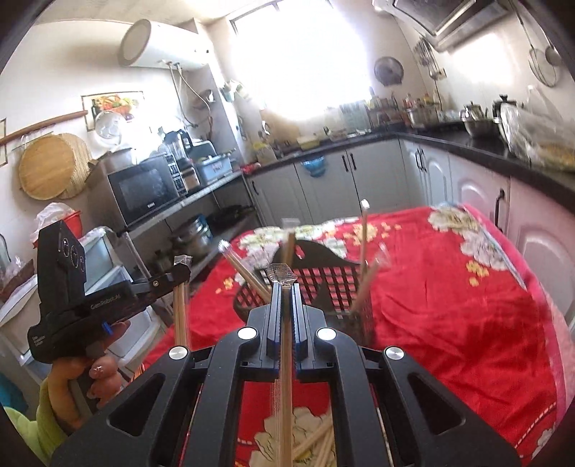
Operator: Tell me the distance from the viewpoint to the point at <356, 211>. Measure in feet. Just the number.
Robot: 5.5
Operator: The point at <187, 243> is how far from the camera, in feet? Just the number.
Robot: 3.8
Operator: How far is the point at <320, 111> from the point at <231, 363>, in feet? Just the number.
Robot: 7.3
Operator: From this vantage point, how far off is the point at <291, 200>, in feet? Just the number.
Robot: 5.8
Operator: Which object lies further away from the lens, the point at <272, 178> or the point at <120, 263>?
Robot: point at <272, 178>
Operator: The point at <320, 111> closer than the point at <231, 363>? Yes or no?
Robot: no
